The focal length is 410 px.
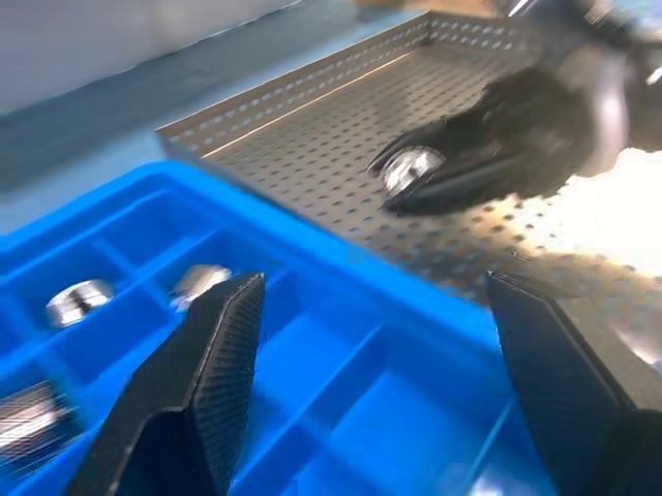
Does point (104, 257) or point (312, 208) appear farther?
point (312, 208)

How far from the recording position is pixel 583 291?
219mm

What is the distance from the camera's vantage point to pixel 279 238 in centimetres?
19.5

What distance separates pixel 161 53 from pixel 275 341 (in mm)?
568

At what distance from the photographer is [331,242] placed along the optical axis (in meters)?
0.18

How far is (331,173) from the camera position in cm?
33.4

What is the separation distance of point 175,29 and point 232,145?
1.121 ft

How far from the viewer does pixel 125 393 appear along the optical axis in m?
0.07

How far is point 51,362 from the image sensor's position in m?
0.18

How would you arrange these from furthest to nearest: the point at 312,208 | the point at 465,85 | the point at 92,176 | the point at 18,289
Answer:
the point at 465,85 → the point at 92,176 → the point at 312,208 → the point at 18,289

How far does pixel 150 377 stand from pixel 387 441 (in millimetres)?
123

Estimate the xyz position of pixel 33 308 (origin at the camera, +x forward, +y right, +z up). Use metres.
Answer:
(0.214, -0.160, -0.031)

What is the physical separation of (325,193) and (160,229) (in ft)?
0.40

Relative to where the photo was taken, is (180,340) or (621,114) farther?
(621,114)

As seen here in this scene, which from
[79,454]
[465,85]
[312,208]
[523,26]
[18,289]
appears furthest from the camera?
[465,85]

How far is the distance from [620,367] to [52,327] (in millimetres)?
243

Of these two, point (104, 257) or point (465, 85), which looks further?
point (465, 85)

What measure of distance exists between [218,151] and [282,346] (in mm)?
243

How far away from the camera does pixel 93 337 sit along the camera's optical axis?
19.5 cm

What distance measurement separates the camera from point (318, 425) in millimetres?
157

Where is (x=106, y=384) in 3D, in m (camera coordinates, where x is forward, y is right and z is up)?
(0.198, -0.111, -0.067)

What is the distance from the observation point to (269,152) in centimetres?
37.1

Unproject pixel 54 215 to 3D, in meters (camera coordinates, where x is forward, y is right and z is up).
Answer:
(0.221, -0.153, 0.020)
